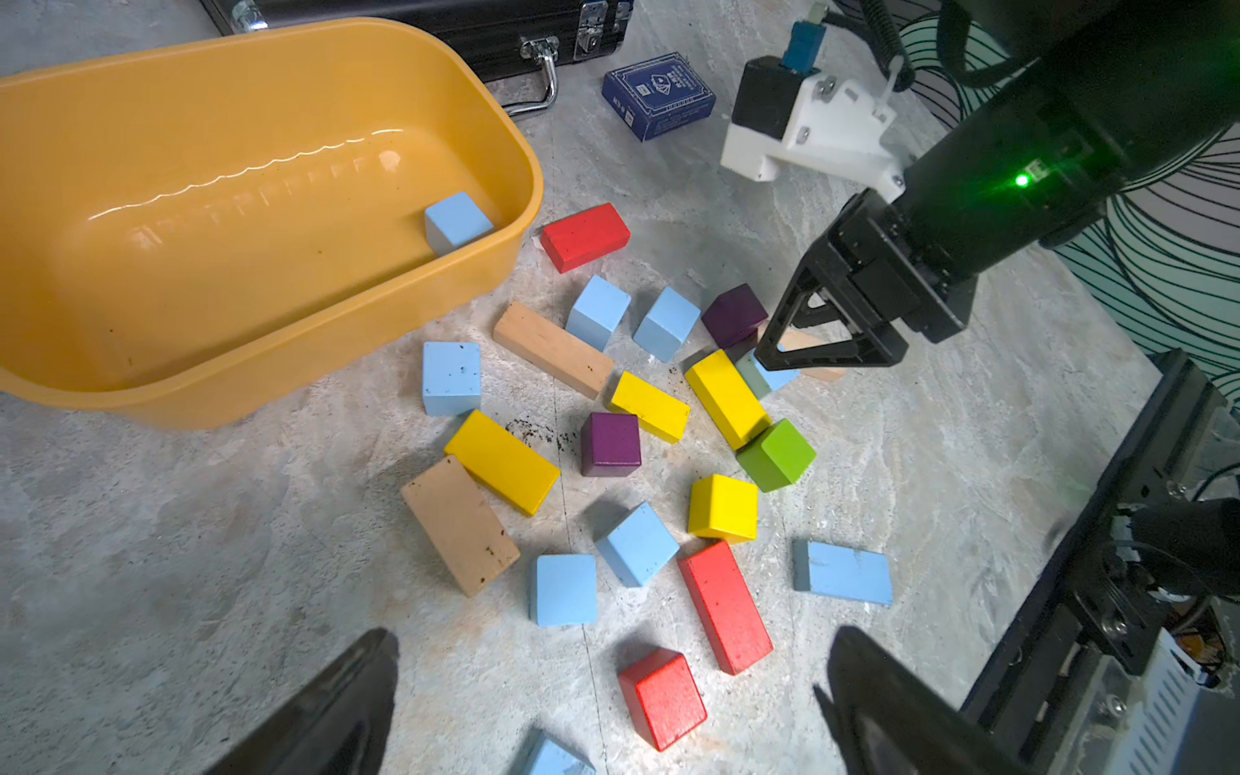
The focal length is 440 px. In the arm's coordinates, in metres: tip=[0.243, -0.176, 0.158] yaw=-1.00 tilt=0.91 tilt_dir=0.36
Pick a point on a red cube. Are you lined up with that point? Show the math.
Red cube: pixel (661, 697)
Going straight down, the gripper lands at: (545, 617)
Gap right in the picture: about 0.057 m
Gap up in the picture: about -0.033 m
Picture right, in the arm's axes = (cos(yaw), sin(yaw)) = (cos(-1.00), sin(-1.00)) = (0.540, -0.841)
Picture up, in the arm's axes = (-sin(yaw), cos(yaw)) = (0.841, 0.540)
Move = gap right * picture right + gap up * picture up = 0.057 * (0.540, -0.841) + (-0.033) * (0.841, 0.540) = (0.003, -0.066) m
New position = tip + move = (0.243, -0.176) + (0.003, -0.066) = (0.246, -0.242) m
Length of the move = sqrt(0.003^2 + (-0.066)^2) = 0.066 m
Lined up (within 0.02 m)? 0.066 >= 0.02, so no
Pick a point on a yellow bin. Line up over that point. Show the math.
Yellow bin: pixel (529, 175)
Going straight down, the gripper lands at: (545, 617)
Gap right in the picture: about -0.027 m
Gap up in the picture: about 0.219 m
Picture right, in the arm's axes = (cos(yaw), sin(yaw)) = (cos(-1.00), sin(-1.00)) = (0.540, -0.841)
Picture up, in the arm's axes = (-sin(yaw), cos(yaw)) = (0.841, 0.540)
Move = gap right * picture right + gap up * picture up = -0.027 * (0.540, -0.841) + 0.219 * (0.841, 0.540) = (0.170, 0.141) m
New position = tip + move = (0.243, -0.176) + (0.170, 0.141) = (0.413, -0.035) m
Length of the move = sqrt(0.170^2 + 0.141^2) = 0.221 m
Already lined up (within 0.02 m)? 0.221 >= 0.02, so no
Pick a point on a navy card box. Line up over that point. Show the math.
Navy card box: pixel (658, 93)
Going straight down, the gripper lands at: (545, 617)
Gap right in the picture: about 0.075 m
Gap up in the picture: about 0.385 m
Picture right, in the arm's axes = (cos(yaw), sin(yaw)) = (cos(-1.00), sin(-1.00)) = (0.540, -0.841)
Picture up, in the arm's axes = (-sin(yaw), cos(yaw)) = (0.841, 0.540)
Move = gap right * picture right + gap up * picture up = 0.075 * (0.540, -0.841) + 0.385 * (0.841, 0.540) = (0.364, 0.145) m
New position = tip + move = (0.243, -0.176) + (0.364, 0.145) = (0.607, -0.031) m
Length of the move = sqrt(0.364^2 + 0.145^2) = 0.392 m
Already lined up (within 0.02 m)? 0.392 >= 0.02, so no
